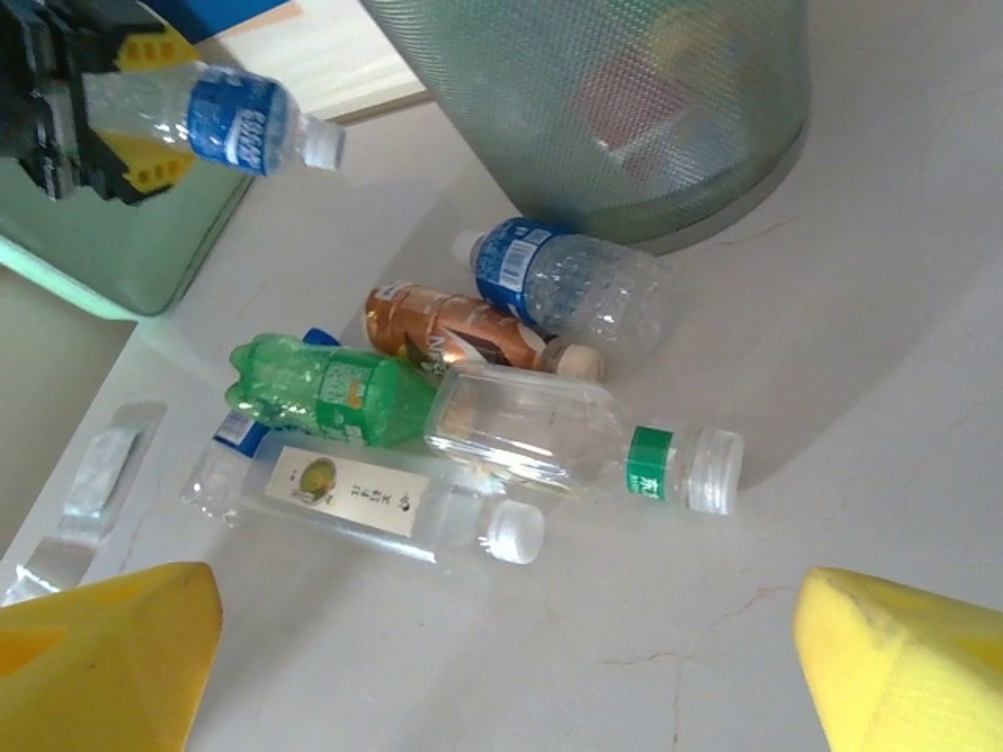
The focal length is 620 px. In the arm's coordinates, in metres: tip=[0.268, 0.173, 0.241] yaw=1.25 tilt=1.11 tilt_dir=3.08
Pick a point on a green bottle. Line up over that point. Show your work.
Green bottle: pixel (336, 392)
Spot straight below the gripper: (740, 715)
Gap right in the picture ≈ -0.191 m
Gap up in the picture ≈ 0.173 m
Picture right, in the arm's axes = (cos(yaw), sin(yaw)) = (cos(1.25), sin(1.25)) = (0.315, 0.949)
Picture up, in the arm's axes = (-sin(yaw), cos(yaw)) = (-0.949, 0.315)
Move = gap right · picture right + gap up · picture up = -0.191 · (0.315, 0.949) + 0.173 · (-0.949, 0.315) = (-0.224, -0.127) m
New position = tip + move = (0.268, 0.173) + (-0.224, -0.127) = (0.044, 0.046) m
Length of the move = √((-0.224)² + (-0.127)²) = 0.257 m
Lined up before the move (within 0.02 m)? 0.257 ≥ 0.02, so no
